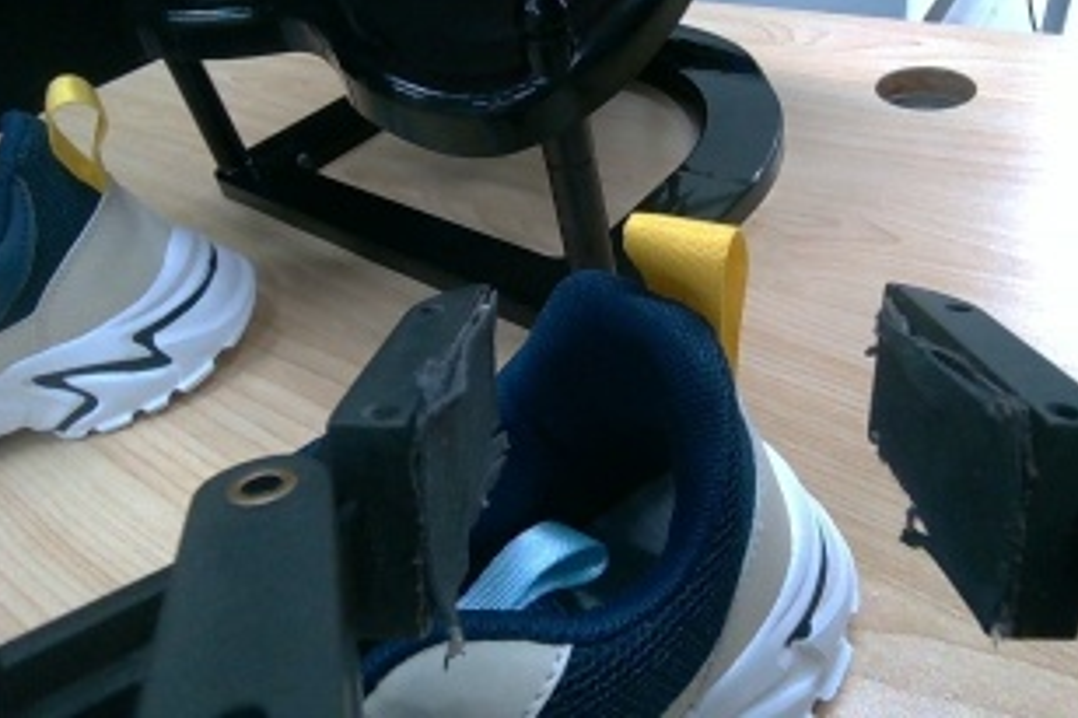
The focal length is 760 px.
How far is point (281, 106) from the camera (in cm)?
48.7
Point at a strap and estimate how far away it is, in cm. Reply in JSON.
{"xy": [68, 92], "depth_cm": 24.7}
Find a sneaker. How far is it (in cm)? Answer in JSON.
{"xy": [64, 306], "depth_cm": 25.7}
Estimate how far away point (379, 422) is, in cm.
7.0
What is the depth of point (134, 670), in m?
0.062
